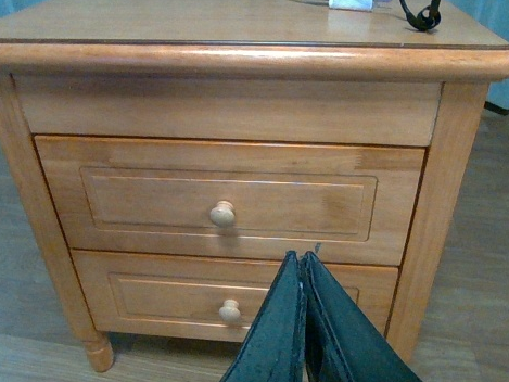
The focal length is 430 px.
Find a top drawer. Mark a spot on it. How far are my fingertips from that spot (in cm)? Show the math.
Where the fingertips would meet: pixel (288, 261), depth ≈ 10.0 cm
Top drawer: pixel (380, 113), depth ≈ 36.2 cm
Ahead = object depth − fingertip depth = 36.2 − 10.0 = 26.2 cm
Right of the fingertips ≈ 9.8 cm
Down from the fingertips ≈ -6.6 cm
Distance = √(ahead² + right² + down²) = √(26.2² + 9.8² + (-6.6)²) = 28.7 cm
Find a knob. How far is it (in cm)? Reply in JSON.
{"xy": [224, 211], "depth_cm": 41.5}
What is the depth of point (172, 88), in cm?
37.0
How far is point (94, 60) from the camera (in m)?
0.35
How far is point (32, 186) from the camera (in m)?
0.44
